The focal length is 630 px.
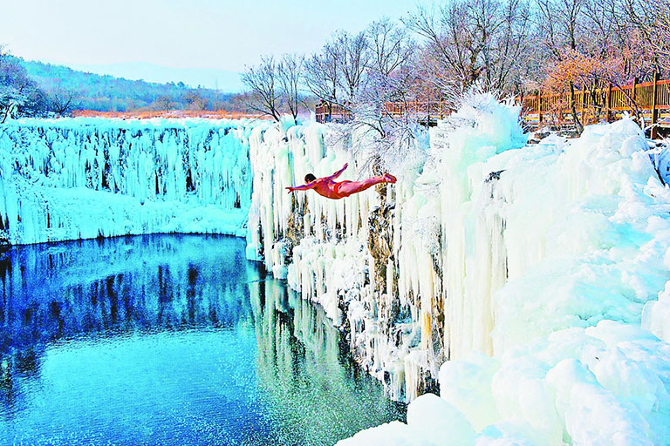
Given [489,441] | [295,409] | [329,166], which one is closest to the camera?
[489,441]

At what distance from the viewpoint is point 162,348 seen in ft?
45.2

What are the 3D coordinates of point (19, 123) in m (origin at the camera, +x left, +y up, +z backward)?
(12.85, 4.07, -25.86)

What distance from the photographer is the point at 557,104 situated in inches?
556

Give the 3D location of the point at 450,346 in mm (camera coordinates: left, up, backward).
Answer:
(-1423, -1519, -7812)

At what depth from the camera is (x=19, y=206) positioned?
25328mm

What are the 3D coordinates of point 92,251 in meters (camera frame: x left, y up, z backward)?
(9.08, -1.06, -23.73)

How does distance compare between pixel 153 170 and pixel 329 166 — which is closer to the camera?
pixel 329 166

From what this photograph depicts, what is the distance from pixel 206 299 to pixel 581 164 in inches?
531

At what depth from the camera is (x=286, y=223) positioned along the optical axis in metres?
18.8

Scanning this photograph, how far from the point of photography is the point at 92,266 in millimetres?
21250

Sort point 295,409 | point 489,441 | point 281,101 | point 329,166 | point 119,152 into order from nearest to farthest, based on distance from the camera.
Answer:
point 489,441
point 295,409
point 329,166
point 119,152
point 281,101

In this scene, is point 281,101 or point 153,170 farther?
point 281,101

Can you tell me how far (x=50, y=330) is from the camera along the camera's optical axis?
1502cm

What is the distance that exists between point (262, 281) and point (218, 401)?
808 centimetres

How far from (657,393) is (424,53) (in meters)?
22.9

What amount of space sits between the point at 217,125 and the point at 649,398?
2580 cm

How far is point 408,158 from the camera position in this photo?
1111 centimetres

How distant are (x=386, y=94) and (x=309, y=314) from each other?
757 cm

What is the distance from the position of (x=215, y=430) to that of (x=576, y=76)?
30.9 ft

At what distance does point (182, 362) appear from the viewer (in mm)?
12867

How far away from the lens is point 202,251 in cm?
2342

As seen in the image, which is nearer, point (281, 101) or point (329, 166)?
point (329, 166)
